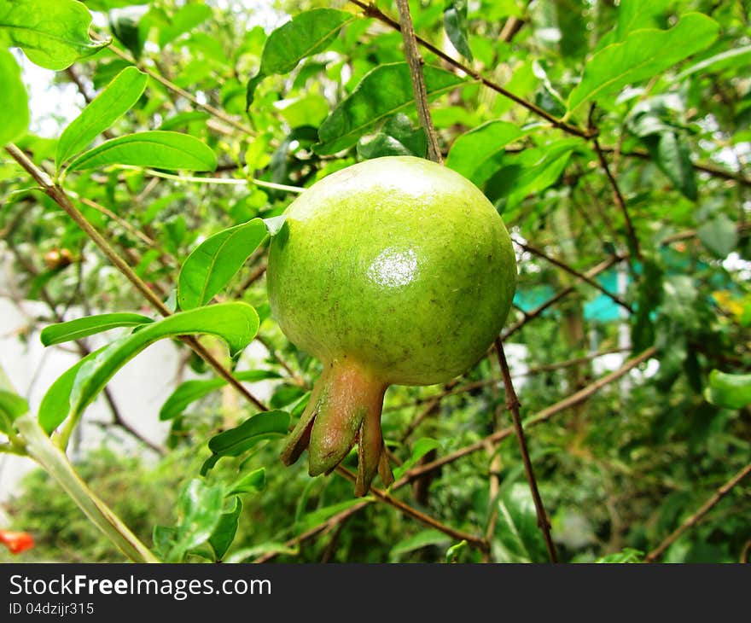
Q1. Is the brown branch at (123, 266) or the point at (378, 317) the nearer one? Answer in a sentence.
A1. In the comparison between the brown branch at (123, 266) and the point at (378, 317), the closer to the camera is the point at (378, 317).

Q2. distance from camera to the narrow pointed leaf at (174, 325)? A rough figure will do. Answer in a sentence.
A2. The depth at the narrow pointed leaf at (174, 325) is 19 centimeters.

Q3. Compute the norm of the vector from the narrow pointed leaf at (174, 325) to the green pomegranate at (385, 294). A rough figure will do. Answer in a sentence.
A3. distance from the narrow pointed leaf at (174, 325) to the green pomegranate at (385, 294) is roughly 5 centimeters

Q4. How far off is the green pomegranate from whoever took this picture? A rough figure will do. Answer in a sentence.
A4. The image puts the green pomegranate at a depth of 20 centimeters.

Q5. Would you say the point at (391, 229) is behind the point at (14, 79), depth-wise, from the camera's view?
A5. yes

